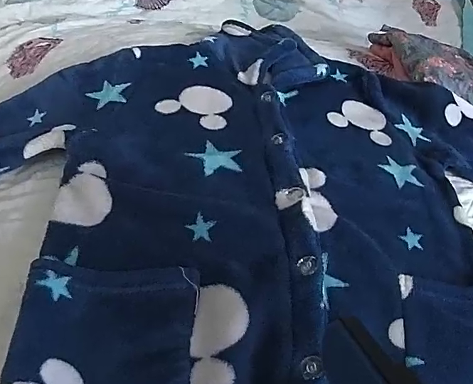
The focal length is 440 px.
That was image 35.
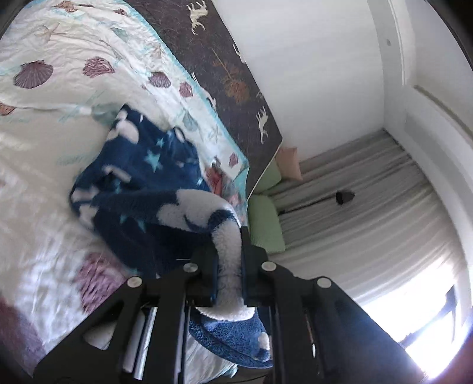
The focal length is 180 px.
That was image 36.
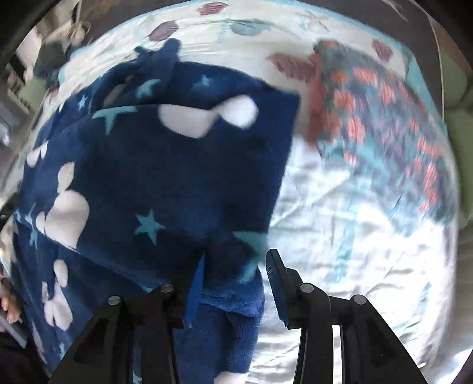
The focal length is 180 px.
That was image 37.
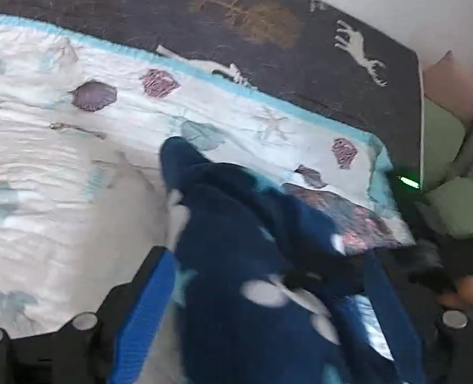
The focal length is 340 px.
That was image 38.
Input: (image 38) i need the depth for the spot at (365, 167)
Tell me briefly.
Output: It's about 101.7 cm away.
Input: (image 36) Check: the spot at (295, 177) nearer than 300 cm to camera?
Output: yep
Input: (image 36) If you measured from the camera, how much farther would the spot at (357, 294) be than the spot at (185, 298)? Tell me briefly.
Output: About 91.7 cm further away.
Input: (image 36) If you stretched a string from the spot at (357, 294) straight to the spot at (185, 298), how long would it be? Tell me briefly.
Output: Roughly 159.1 cm.
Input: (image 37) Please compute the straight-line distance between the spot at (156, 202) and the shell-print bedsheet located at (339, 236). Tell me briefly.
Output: About 15.2 cm, straight-line.
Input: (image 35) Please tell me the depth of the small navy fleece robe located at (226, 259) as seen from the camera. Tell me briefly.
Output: Roughly 31.6 cm.
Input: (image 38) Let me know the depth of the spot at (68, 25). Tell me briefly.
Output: Maybe 75.9 cm.
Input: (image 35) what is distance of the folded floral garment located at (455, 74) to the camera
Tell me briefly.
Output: Roughly 57.6 cm.
